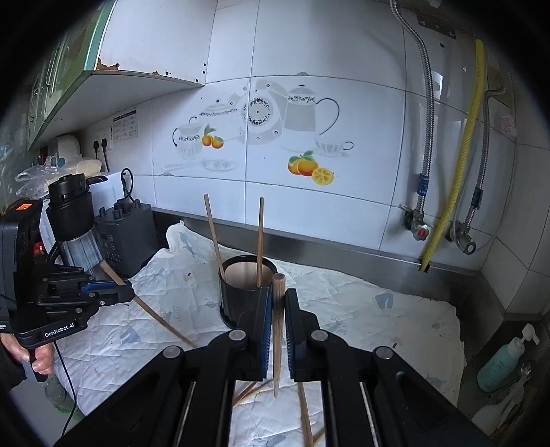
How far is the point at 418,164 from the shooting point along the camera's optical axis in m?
0.341

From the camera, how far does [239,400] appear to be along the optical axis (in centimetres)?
24.0

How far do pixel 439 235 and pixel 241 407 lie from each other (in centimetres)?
50.0

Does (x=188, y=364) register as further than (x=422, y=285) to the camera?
No

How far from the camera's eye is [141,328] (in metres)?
0.329

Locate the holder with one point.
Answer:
[246,285]

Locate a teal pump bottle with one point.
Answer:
[505, 361]

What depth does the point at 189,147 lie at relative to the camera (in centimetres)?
48.7

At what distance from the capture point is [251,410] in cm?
22.8

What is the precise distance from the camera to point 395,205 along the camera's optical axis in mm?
395

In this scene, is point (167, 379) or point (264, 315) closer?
point (167, 379)

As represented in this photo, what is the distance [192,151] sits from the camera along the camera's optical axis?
489 millimetres

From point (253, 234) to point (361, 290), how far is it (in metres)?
0.287

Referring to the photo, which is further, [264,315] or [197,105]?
[197,105]

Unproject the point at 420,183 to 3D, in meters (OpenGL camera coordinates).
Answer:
(0.279, 0.105, -0.331)

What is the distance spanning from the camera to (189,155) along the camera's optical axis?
1.628 ft

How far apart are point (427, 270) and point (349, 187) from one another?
0.885 feet

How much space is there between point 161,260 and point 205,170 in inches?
11.10

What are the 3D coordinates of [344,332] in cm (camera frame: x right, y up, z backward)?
(13.4, -18.7, -37.1)
